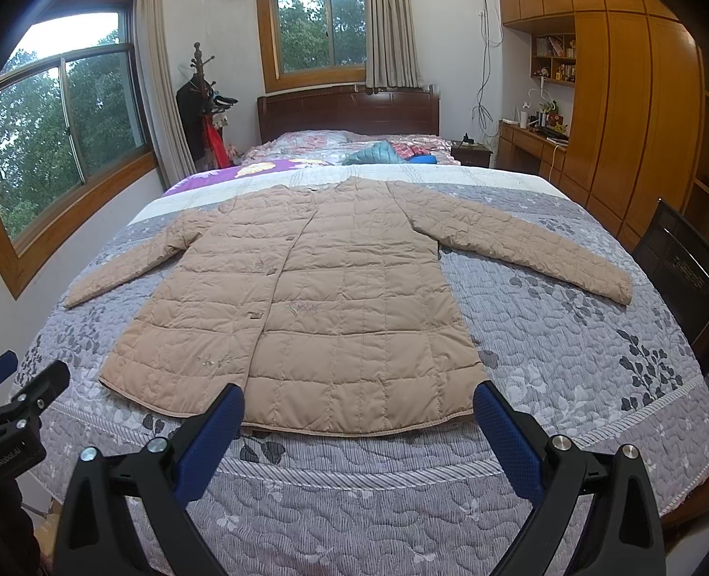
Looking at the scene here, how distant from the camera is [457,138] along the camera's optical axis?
263.4 cm

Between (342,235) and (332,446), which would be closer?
(332,446)

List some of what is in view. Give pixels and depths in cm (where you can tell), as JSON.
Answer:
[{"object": "dark chair", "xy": [683, 275]}, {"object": "tan quilted jacket", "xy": [322, 302], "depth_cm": 37.2}, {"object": "grey floral quilt", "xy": [590, 358], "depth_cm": 28.0}]

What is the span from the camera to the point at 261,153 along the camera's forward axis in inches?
89.21

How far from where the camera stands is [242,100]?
7.815ft

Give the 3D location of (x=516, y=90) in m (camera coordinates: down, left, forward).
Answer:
(-2.222, -1.764, 2.181)

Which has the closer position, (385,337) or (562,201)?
(385,337)

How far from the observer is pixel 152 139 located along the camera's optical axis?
150.6 cm

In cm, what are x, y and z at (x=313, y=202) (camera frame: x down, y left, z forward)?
(-18.6, 8.9, 59.2)

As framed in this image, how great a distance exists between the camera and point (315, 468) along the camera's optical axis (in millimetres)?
230

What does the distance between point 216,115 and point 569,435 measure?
292.2 cm

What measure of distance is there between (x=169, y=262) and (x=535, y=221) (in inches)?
31.49

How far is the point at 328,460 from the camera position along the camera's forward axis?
0.775 ft

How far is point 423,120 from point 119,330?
2.998 metres

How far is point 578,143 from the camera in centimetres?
134.3

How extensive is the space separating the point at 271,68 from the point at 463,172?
2.710 metres

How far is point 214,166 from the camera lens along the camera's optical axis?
84.02 inches

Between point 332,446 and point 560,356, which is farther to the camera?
point 560,356
